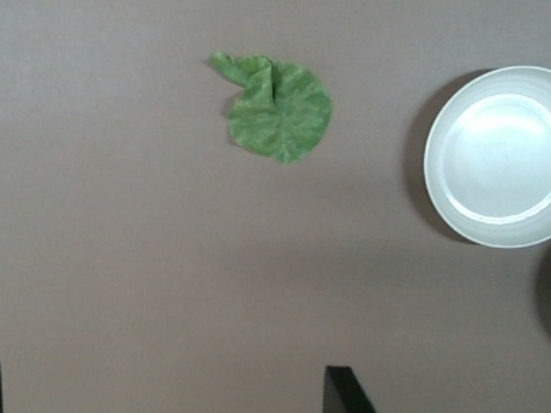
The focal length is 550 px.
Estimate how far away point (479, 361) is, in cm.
64.6
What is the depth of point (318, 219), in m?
0.62
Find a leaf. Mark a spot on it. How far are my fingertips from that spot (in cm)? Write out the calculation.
Where the fingertips would meet: at (163, 393), depth ≈ 16.4 cm
Leaf: at (280, 116), depth ≈ 59.8 cm
Ahead = object depth − fingertip depth = 59.8 − 16.4 = 43.4 cm
Right of the fingertips ≈ 10.0 cm
Down from the fingertips ≈ -13.8 cm
Straight-line distance = √(ahead² + right² + down²) = √(43.4² + 10.0² + (-13.8)²) = 46.6 cm
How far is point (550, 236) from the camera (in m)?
0.60
